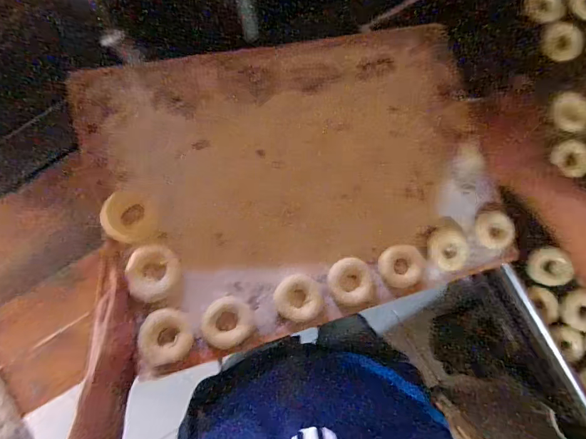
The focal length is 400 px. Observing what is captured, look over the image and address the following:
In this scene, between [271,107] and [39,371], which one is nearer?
[271,107]

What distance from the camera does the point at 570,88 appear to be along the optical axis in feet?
2.44

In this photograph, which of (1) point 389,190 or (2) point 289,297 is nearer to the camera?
(2) point 289,297

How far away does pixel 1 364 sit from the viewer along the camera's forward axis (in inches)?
35.50

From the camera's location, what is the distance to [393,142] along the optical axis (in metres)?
0.62

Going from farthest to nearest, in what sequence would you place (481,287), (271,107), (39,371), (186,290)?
(39,371), (481,287), (271,107), (186,290)

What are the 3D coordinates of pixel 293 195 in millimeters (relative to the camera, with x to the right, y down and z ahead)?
(1, -36, 595)

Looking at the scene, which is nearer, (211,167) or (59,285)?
(211,167)

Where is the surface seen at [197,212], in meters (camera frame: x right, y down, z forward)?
(-0.136, -0.009, 0.562)

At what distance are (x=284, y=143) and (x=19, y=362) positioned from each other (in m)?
0.82

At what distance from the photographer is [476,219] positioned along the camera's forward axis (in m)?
0.64

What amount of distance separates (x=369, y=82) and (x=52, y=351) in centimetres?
91.4

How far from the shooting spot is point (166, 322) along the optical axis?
0.52 m

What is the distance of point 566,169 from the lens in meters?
0.75

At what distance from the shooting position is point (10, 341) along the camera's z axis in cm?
91.4

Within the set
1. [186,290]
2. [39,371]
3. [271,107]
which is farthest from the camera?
[39,371]

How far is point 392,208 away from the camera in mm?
615

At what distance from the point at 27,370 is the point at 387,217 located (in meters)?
0.89

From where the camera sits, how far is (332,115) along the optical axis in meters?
0.61

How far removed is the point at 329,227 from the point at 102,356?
0.35m

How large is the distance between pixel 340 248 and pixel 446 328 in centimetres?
43.5

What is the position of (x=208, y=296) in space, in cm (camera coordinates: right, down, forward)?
(-11.6, 10.6, 54.1)

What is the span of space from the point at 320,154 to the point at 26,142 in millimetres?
620
